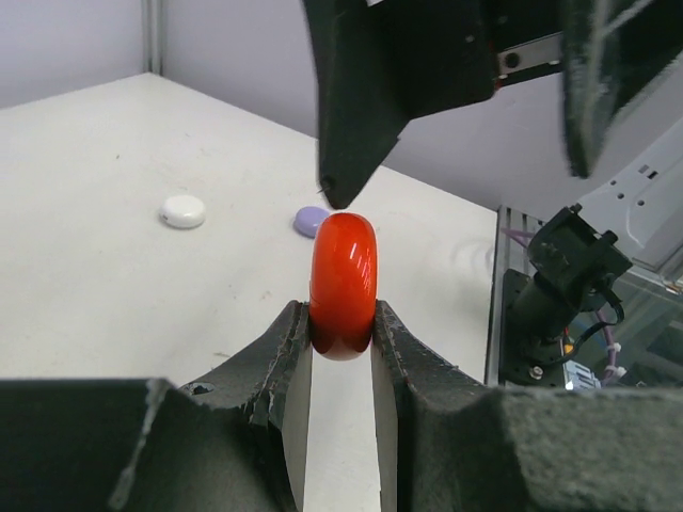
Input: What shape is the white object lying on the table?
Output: It is a smooth, rounded oval, like a pebble.
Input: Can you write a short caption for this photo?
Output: A robot gripper holds a glossy red object above a white table.
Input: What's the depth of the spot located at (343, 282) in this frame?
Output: Approx. 4.7 inches.
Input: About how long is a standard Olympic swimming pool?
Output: 50 metres
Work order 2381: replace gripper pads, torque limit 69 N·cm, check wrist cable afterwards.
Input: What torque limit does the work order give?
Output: The torque limit is 69 N·cm.
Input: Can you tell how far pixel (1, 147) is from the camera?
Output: Approx. 19.7 inches.
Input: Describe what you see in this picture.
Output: Two dark gripper fingers hold a shiny red rounded object over a white table with a white and a purple piece on it, while other dark robot parts show at the top and right.
